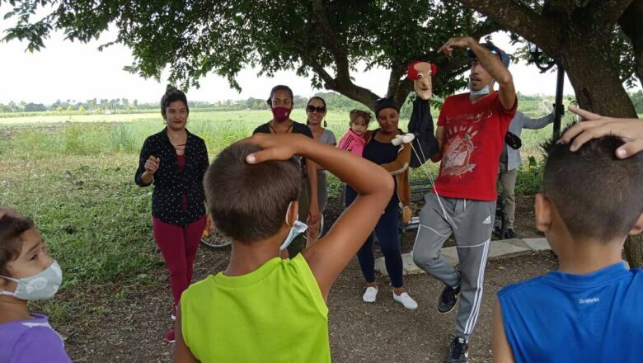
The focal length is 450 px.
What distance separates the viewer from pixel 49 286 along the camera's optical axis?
1.82 meters

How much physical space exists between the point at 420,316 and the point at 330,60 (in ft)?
15.4

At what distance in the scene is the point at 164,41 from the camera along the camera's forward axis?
19.0ft

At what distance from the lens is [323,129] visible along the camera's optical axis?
519cm

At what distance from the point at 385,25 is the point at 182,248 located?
12.8 ft

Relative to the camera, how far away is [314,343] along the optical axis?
4.47ft

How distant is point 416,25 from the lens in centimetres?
567

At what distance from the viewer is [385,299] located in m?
4.53

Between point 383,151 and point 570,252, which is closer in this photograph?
point 570,252

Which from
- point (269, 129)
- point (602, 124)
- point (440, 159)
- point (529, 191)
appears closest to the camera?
point (602, 124)

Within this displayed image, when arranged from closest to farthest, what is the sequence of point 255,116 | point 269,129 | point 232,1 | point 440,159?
point 440,159 < point 269,129 < point 232,1 < point 255,116

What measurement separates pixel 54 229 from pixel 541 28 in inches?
276

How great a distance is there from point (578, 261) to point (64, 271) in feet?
18.3

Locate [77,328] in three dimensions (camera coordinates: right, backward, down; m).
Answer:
(-2.19, -4.09, 1.33)

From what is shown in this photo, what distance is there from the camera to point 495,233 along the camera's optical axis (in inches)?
253

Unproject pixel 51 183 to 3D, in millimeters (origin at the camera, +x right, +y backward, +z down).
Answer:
(-6280, -10562, 48)

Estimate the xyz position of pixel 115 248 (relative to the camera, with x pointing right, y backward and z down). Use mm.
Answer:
(-2732, -6031, 892)

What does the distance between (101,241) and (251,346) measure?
19.3 feet

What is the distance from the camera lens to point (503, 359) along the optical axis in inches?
51.9

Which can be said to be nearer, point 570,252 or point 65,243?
point 570,252

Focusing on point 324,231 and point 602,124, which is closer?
point 602,124

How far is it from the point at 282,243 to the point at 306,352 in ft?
1.15

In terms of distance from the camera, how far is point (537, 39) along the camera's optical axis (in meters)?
4.14
